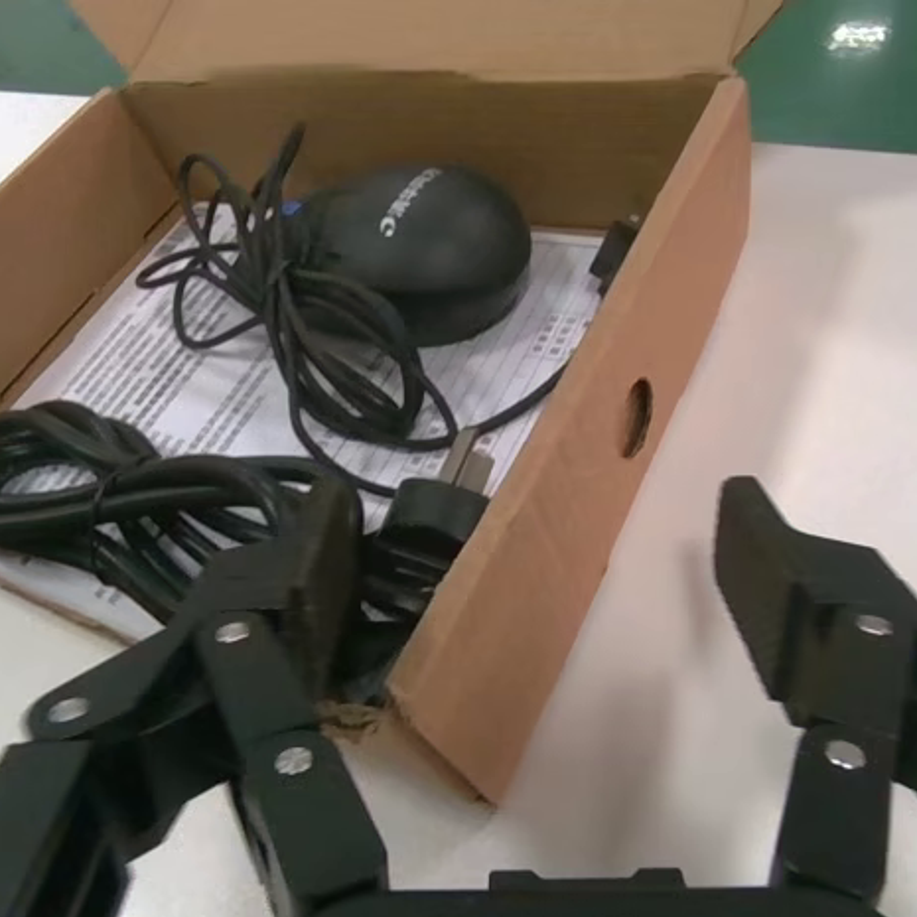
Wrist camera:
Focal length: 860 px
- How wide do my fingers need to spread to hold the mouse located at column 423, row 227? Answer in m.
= 0.051
